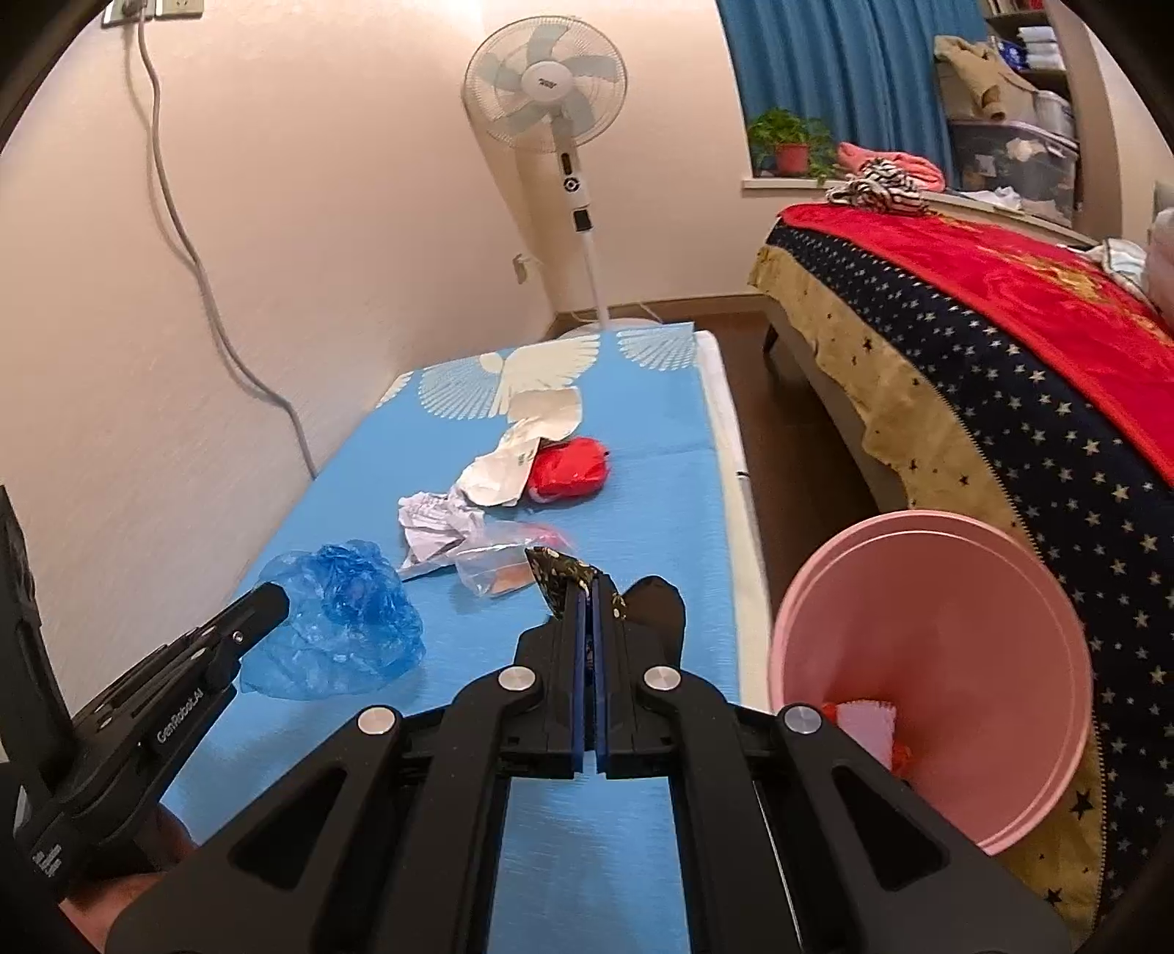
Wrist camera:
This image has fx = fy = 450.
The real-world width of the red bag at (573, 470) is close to 6.5 cm.
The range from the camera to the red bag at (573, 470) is 35.6 cm.
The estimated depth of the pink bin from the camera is 26.4 cm.
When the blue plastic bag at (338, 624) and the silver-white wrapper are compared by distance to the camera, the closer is the blue plastic bag.
